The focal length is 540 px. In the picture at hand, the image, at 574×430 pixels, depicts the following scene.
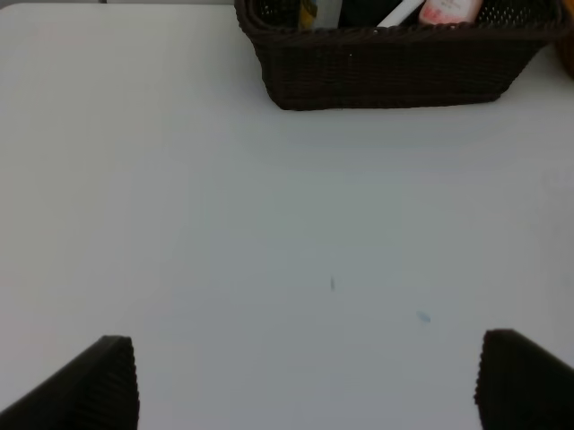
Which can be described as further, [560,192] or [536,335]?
[560,192]

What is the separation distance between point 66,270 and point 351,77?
279 millimetres

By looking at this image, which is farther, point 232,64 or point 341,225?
point 232,64

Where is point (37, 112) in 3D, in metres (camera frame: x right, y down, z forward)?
(-0.234, -0.097, 0.506)

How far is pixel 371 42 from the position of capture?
1.377 feet

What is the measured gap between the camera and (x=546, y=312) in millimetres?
402

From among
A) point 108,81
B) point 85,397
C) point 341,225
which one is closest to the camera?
point 85,397

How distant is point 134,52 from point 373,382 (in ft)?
1.343

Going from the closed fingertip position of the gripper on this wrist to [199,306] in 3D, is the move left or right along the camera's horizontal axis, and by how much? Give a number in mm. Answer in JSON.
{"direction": "left", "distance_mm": 70}

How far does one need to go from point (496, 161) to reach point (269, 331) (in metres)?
0.264

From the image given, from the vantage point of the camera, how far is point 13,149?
477 mm

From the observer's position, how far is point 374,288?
41.0 cm

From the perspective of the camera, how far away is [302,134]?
0.507 m

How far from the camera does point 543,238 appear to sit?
0.443 meters

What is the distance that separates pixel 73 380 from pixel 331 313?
1.011 ft

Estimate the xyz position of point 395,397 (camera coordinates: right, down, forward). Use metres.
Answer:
(0.068, 0.118, 0.360)

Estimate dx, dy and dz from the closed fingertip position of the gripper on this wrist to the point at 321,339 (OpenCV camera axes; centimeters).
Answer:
(1.7, 5.5, 25.9)

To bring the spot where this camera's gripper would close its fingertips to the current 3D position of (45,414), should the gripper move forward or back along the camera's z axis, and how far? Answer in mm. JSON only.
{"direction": "back", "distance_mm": 37}

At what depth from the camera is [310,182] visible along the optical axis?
0.471m

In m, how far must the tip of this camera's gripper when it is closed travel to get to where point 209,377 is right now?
0.257

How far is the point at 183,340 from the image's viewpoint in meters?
0.377

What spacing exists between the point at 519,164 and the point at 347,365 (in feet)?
0.835

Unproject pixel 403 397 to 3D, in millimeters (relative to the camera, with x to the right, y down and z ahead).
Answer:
(73, 118, 360)

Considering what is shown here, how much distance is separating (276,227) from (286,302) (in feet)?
0.224

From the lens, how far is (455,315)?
0.398 m

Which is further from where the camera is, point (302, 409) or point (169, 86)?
point (169, 86)

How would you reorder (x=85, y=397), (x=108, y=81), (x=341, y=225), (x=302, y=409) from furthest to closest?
(x=108, y=81)
(x=341, y=225)
(x=302, y=409)
(x=85, y=397)
